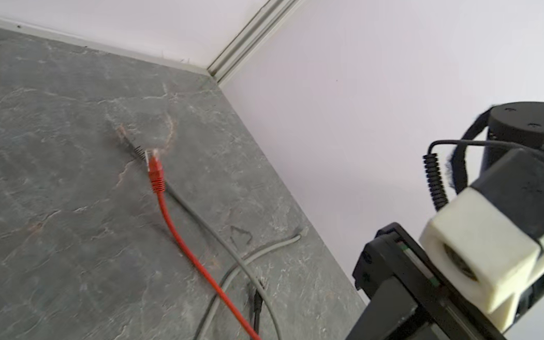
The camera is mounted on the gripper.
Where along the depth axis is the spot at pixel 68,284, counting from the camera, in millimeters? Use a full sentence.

The z-distance from the camera to the spot at pixel 68,284 is 274 millimeters.

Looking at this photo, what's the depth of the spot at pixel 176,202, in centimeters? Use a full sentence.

The estimated depth of the spot at pixel 176,202 from the camera is 42 centimeters.

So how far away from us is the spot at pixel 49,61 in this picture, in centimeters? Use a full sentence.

The camera is separated from the spot at pixel 49,61 by 40 centimeters.

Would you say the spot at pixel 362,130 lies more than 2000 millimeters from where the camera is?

no

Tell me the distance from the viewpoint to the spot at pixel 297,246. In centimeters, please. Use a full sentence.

Along the camera's viewing axis, the spot at pixel 297,246 is 59 centimeters out.

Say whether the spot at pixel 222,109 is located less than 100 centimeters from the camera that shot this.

yes

